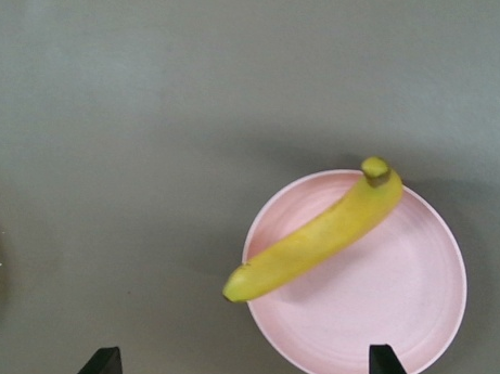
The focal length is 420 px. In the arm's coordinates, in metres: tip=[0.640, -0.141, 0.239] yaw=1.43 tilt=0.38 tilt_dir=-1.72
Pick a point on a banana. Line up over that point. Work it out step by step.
Banana: at (373, 196)
Where the gripper would land: (348, 246)
Gap right in the image: about 0.022 m
Gap up in the image: about 0.044 m
Image right, in the arm's axes = (cos(yaw), sin(yaw)) = (cos(1.43), sin(1.43)) = (0.140, 0.990)
Image up, in the arm's axes = (-sin(yaw), cos(yaw)) = (-0.990, 0.140)
Move = gap right * image right + gap up * image up = 0.022 * (0.140, 0.990) + 0.044 * (-0.990, 0.140) = (-0.040, 0.028) m
Target = tip + move = (0.640, -0.141) + (-0.040, 0.028) = (0.600, -0.113) m
Distance to move = sqrt((-0.040)^2 + 0.028^2) = 0.049 m
Lined up before moving (within 0.02 m)? 0.049 >= 0.02, so no
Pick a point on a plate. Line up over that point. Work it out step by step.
Plate: at (393, 291)
Where the gripper would land: (348, 246)
Gap right in the image: about 0.035 m
Gap up in the image: about -0.046 m
Image right, in the arm's axes = (cos(yaw), sin(yaw)) = (cos(1.43), sin(1.43)) = (0.140, 0.990)
Image up, in the arm's axes = (-sin(yaw), cos(yaw)) = (-0.990, 0.140)
Move = gap right * image right + gap up * image up = 0.035 * (0.140, 0.990) + (-0.046) * (-0.990, 0.140) = (0.050, 0.028) m
Target = tip + move = (0.640, -0.141) + (0.050, 0.028) = (0.690, -0.113) m
Distance to move = sqrt(0.050^2 + 0.028^2) = 0.057 m
Lined up before moving (within 0.02 m)? 0.057 >= 0.02, so no
